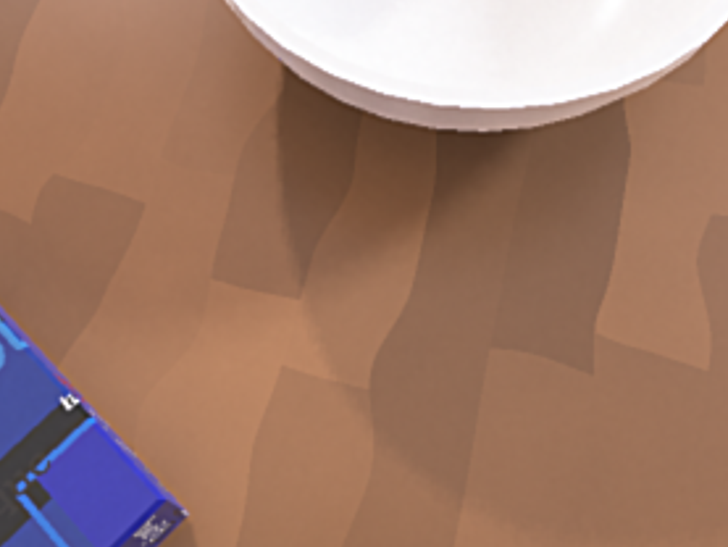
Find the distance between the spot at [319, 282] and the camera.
Estimated at 15.6 cm.
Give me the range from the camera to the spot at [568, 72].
16.3 cm, roughly.
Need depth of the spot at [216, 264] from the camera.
Maybe 15.7 cm.
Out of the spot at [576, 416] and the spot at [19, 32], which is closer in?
Going with the spot at [576, 416].
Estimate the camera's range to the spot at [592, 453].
I'd estimate 14.7 cm.
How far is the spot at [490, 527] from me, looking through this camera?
Estimated at 14.3 cm.
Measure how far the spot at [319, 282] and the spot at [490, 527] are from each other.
Close to 4.8 cm.
